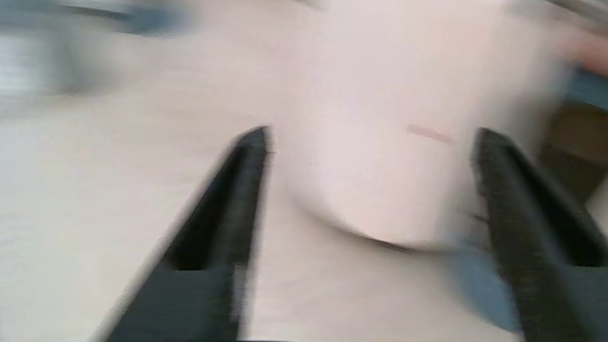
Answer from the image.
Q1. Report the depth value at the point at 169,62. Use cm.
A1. 73.4 cm, roughly.

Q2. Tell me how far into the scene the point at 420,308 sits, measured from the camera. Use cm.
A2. About 35.8 cm from the camera.

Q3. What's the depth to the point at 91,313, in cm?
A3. I'd estimate 35.7 cm.

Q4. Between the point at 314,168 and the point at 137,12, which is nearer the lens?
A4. The point at 314,168 is the nearer one.

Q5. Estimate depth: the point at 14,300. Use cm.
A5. The camera is 36.7 cm from the point at 14,300.

